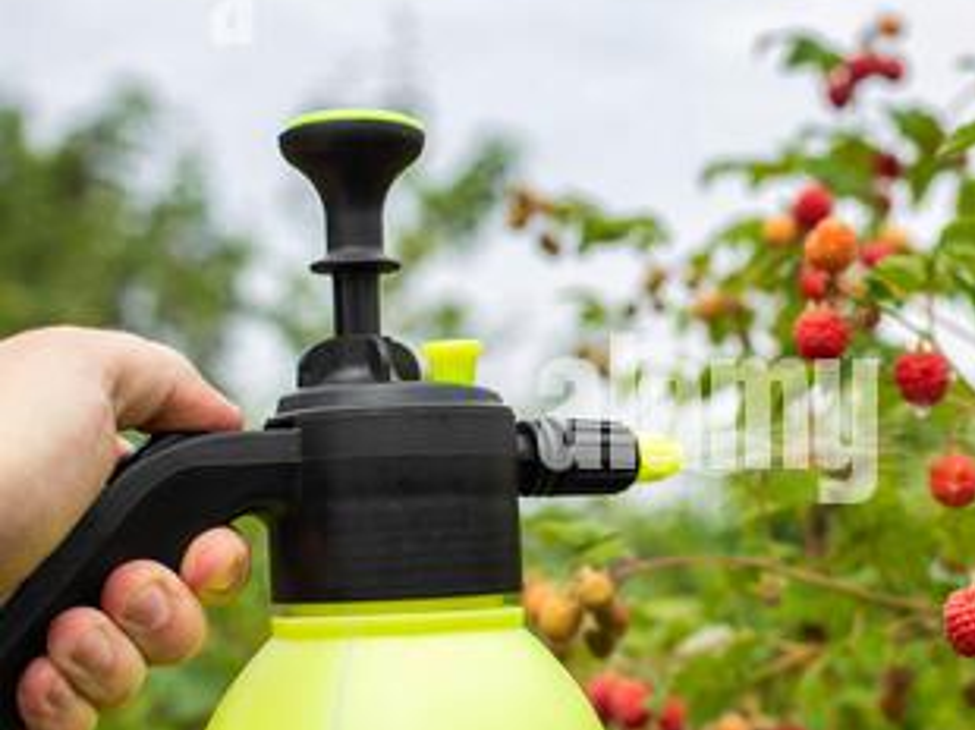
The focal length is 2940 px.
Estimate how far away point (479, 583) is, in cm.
84.2
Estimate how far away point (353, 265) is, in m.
0.876
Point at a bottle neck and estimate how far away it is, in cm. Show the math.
Position in the image: (397, 618)
Edges: (272, 624), (520, 612)
Apparent size = √((520 − 272)² + (624 − 612)²) = 248 px
Physical size ≈ 7.1 cm
Distance from the camera = focal length × physical size / apparent size = 2940 × 7.1 / 248 = 84.2 cm
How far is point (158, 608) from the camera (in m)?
0.877
